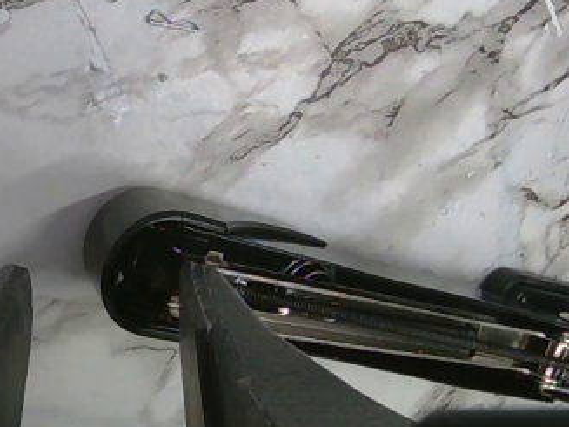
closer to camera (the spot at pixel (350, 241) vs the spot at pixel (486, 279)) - the spot at pixel (350, 241)
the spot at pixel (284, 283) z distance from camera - 17.0 cm
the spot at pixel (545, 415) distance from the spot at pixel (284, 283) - 13.3 cm
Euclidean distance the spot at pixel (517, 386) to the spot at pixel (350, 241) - 6.3 cm
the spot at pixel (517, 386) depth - 22.5 cm
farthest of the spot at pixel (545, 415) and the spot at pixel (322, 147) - the spot at pixel (322, 147)
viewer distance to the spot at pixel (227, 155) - 18.0 cm
